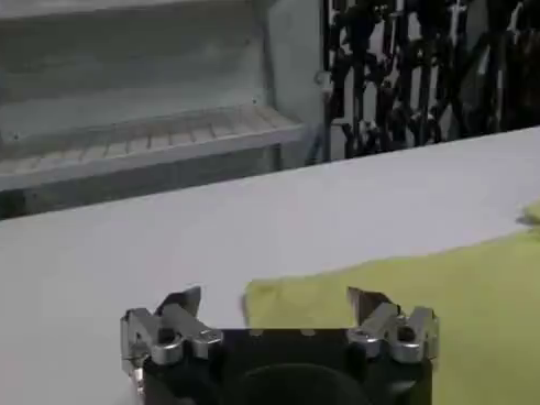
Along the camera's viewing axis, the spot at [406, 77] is 46.5 in out.
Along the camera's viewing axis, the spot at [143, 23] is 43.7 in out.
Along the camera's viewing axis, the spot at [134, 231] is 15.8 in out.
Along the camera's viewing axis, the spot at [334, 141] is 50.1 in out.
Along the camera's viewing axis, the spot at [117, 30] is 43.2 in out.
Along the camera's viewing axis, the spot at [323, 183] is 19.0 in out.
